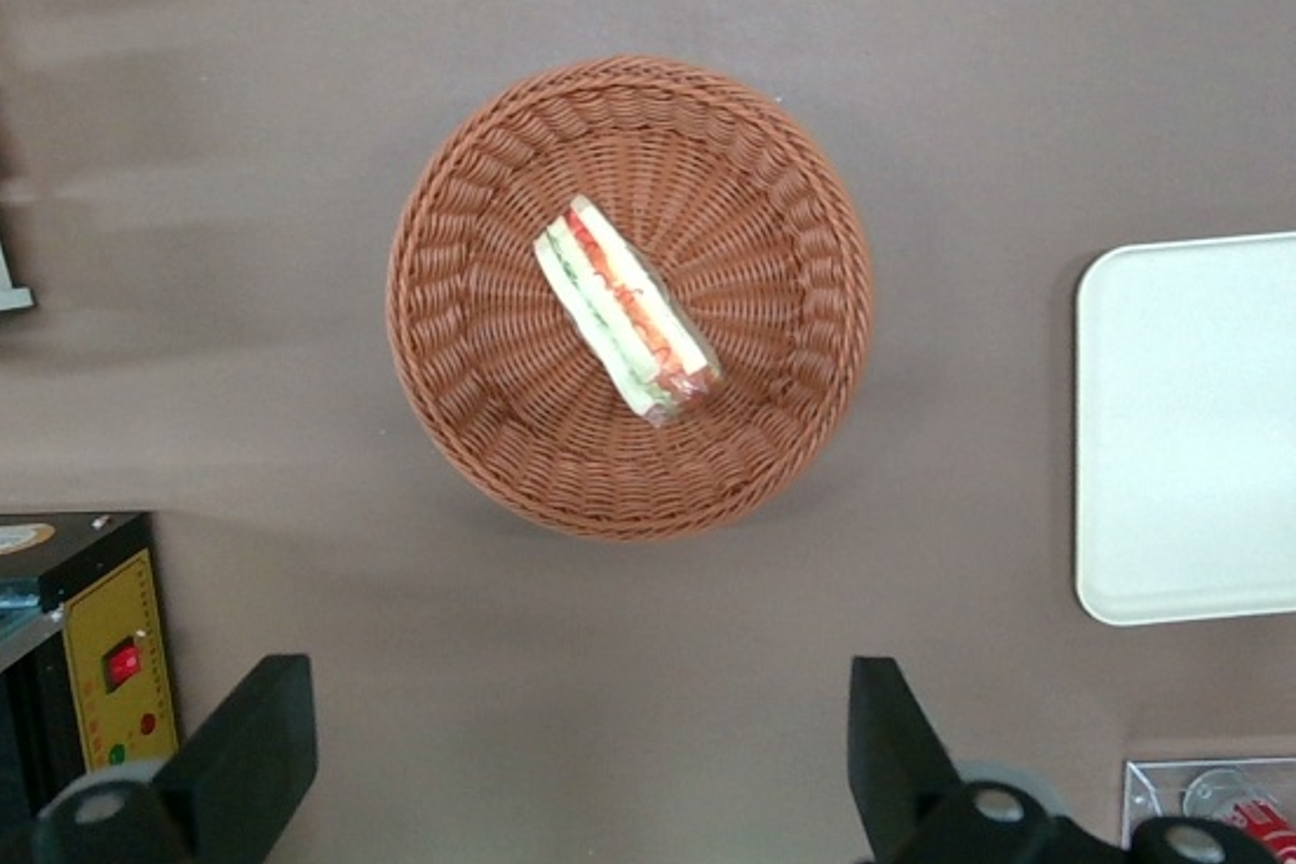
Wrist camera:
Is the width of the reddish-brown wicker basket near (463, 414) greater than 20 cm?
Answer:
Yes.
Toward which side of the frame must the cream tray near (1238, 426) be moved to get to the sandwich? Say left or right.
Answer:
Left.
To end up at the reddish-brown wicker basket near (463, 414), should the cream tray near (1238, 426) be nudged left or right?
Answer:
Left.
